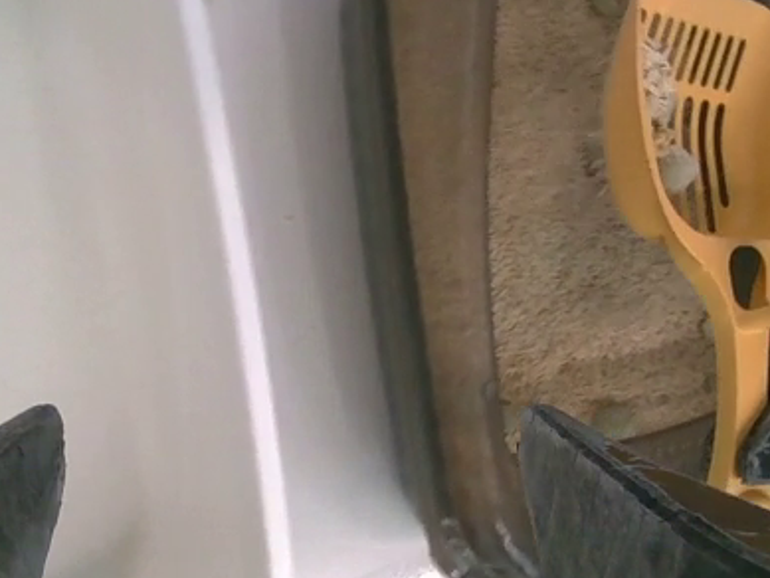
To find the yellow scoop at pixel (705, 127) in a copy of this photo flipped top-to-bottom, should you look on the left or right? Answer in JSON.
=> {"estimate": "right"}
Which way should I slide the crop box to centre the yellow scoop at pixel (705, 127), left or right? Answer in JSON.
=> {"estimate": "right"}
